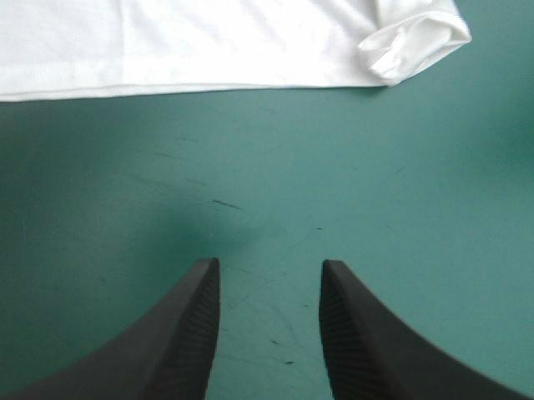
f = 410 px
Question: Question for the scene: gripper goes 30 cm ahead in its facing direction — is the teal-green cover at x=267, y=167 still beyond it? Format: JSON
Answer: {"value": false}

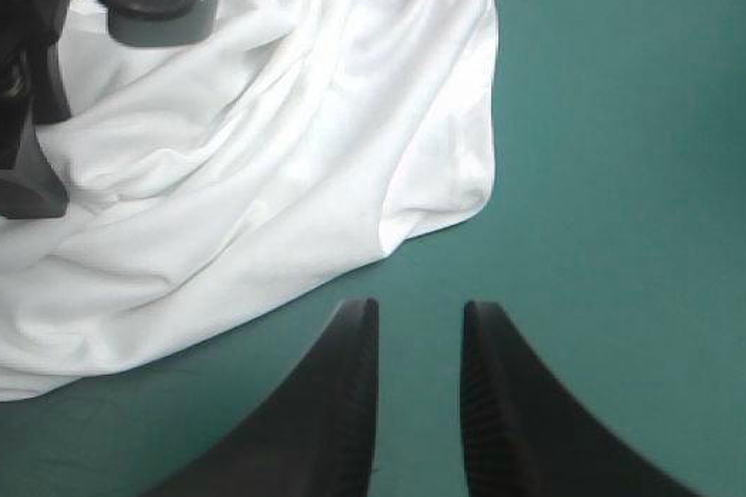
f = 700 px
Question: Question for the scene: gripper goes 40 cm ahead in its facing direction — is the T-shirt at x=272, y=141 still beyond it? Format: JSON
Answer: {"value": false}

